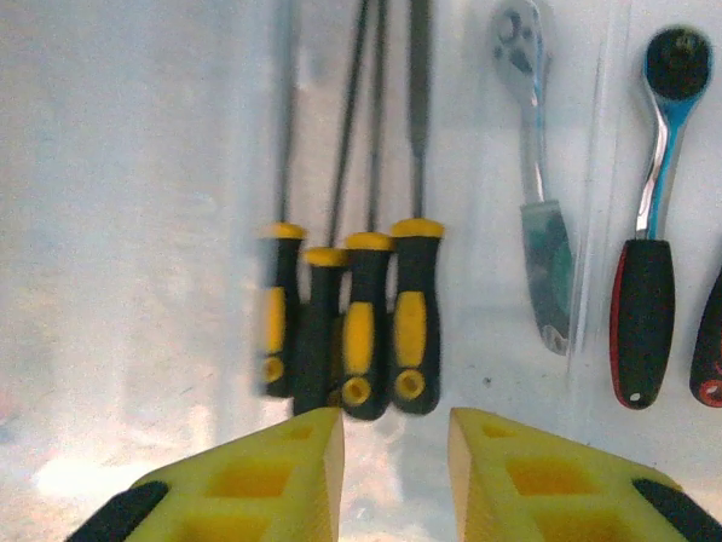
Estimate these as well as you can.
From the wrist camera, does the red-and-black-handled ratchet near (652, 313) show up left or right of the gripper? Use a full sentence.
Measured against the claw, the red-and-black-handled ratchet near (652, 313) lies right.

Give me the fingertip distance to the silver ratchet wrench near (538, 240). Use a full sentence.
The separation between the fingertips and the silver ratchet wrench near (538, 240) measures 12.7 centimeters.

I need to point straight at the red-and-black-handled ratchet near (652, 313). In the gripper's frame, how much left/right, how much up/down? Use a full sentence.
The alignment correction needed for the red-and-black-handled ratchet near (652, 313) in the gripper's own frame is 10.1 centimeters to the right and 2.9 centimeters down.

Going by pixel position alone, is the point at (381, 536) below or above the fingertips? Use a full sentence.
In the photo, the point at (381, 536) is below the fingertips.

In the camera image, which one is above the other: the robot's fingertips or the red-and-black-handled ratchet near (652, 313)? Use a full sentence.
In the camera image, the red-and-black-handled ratchet near (652, 313) is above the robot's fingertips.

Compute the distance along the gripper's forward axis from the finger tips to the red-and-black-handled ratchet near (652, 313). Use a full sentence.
The forward offset of the red-and-black-handled ratchet near (652, 313) from the gripper's fingertips along the gripper's pointing direction is 8.6 centimeters.

